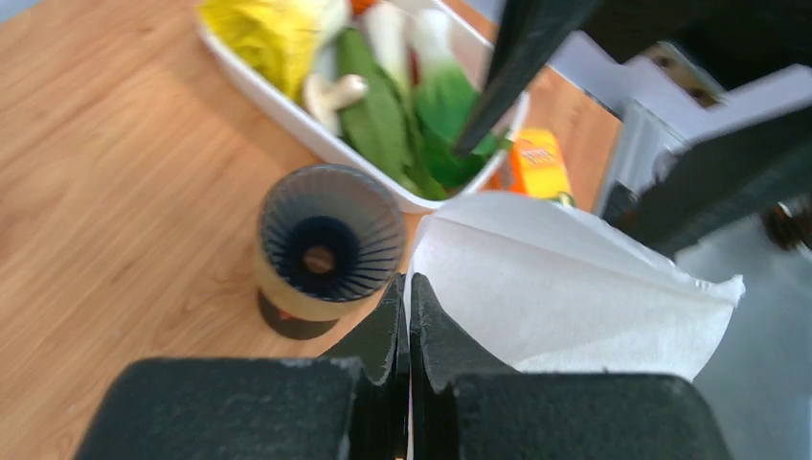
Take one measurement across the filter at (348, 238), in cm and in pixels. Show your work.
Real size ≈ 9.7 cm
Endpoints: (257, 255), (403, 229)
Size in the image = √((403 − 257)² + (255 − 229)²) = 148 px
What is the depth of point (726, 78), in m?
0.165
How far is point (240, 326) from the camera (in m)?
0.409
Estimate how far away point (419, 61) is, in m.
0.535
